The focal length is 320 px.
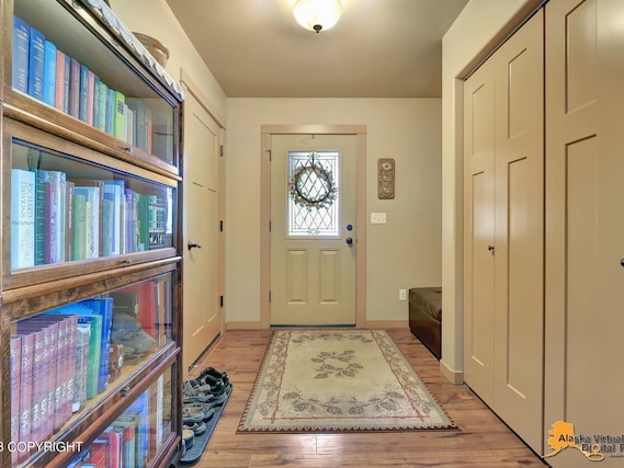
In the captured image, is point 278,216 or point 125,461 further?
point 278,216

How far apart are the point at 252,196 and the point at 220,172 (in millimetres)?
391

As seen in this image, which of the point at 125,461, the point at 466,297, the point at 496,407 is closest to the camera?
the point at 125,461

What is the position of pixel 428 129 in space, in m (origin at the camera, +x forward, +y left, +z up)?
(3.33, -1.20, 1.07)

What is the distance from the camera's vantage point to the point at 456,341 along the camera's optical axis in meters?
2.12

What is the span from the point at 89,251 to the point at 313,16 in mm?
1678

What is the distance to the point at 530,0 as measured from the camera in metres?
1.38

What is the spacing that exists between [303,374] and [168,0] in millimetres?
2482

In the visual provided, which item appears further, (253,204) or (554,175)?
(253,204)

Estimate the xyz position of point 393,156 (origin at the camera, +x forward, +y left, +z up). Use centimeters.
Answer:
(332, -83, 80)

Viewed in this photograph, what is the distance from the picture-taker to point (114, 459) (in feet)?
3.32

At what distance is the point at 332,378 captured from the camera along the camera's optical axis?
7.12 ft

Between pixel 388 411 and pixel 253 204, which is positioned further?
pixel 253 204

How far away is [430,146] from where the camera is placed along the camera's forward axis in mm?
3336

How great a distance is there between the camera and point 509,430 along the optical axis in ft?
5.25

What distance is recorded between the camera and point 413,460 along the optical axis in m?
1.40

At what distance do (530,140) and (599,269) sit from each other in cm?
64

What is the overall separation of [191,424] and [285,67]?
2.57m

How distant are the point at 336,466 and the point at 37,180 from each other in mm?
1464

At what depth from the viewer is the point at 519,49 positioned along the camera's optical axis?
1.52 m

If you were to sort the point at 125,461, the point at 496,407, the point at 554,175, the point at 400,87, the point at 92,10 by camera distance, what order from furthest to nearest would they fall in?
the point at 400,87 > the point at 496,407 > the point at 554,175 > the point at 125,461 > the point at 92,10

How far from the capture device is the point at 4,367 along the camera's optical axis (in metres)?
0.59

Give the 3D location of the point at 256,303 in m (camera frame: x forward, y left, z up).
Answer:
(3.33, 0.57, -0.71)
